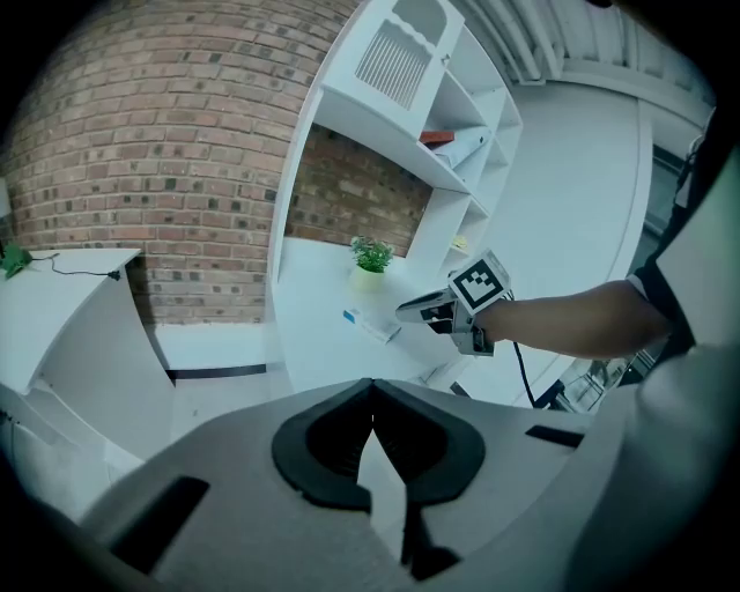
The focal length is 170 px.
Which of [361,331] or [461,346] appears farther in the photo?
[361,331]

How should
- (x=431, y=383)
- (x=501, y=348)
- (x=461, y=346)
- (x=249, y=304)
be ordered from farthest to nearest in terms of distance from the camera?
(x=501, y=348)
(x=249, y=304)
(x=431, y=383)
(x=461, y=346)

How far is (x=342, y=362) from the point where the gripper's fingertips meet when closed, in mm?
226

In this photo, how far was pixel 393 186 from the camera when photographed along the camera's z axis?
0.797 metres

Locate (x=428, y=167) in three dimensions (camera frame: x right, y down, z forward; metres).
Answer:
(0.225, -0.489, 0.575)

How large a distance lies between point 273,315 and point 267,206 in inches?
17.88

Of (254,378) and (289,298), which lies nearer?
(289,298)

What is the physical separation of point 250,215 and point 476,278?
2.437ft

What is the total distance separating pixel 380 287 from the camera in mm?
661

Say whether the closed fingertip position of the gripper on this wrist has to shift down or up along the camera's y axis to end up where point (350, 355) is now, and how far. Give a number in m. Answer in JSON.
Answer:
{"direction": "down", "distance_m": 0.071}

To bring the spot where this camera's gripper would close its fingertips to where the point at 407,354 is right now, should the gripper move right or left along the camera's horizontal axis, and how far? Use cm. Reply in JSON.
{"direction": "right", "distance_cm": 8.0}

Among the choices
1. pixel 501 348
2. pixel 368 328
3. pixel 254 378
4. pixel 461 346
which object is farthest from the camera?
pixel 501 348

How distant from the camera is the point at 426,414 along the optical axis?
6.0 centimetres

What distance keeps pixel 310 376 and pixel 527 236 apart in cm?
137.4

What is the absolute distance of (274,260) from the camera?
1.381ft

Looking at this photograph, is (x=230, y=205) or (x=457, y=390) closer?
(x=230, y=205)

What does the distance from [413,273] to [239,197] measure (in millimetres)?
872

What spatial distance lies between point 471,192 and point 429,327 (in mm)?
633

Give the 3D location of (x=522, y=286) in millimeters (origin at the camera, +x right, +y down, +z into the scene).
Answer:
(983, -45, 926)

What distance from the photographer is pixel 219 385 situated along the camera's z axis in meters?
0.729

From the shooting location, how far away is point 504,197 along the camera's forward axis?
96.7 cm

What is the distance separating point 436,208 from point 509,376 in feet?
3.924

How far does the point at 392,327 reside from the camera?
443mm

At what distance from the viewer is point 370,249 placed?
574 millimetres

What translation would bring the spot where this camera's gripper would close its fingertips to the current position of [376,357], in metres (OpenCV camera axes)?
(0.005, 0.083, 0.244)

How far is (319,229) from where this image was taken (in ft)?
2.420

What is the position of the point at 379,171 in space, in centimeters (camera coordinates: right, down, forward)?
(4.5, -56.7, 72.0)
